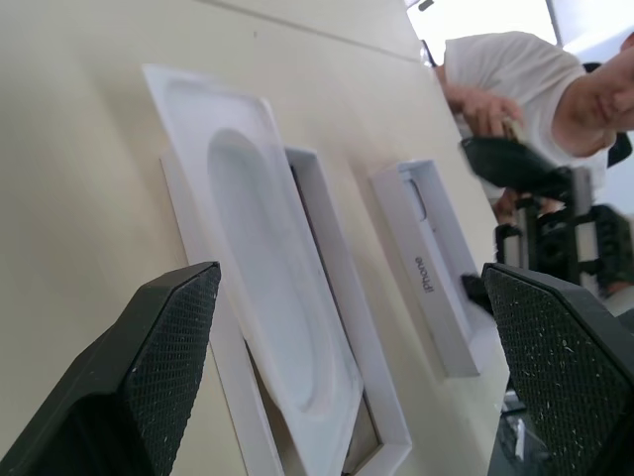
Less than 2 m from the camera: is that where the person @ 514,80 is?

Yes.

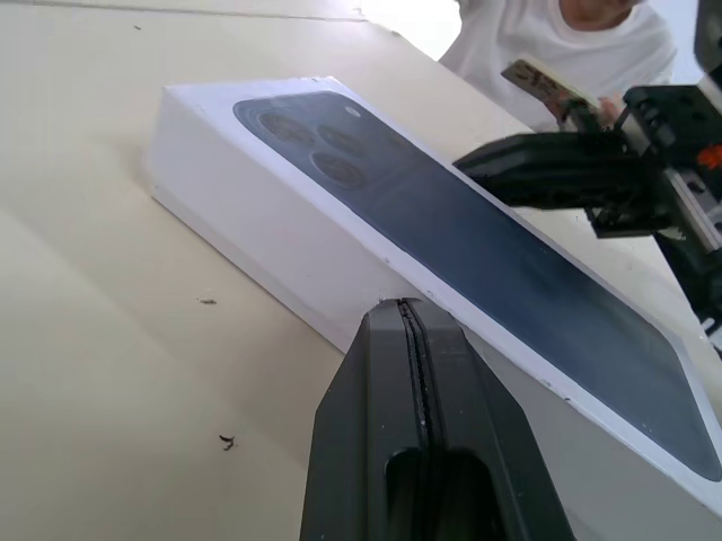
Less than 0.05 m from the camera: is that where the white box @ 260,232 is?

No.

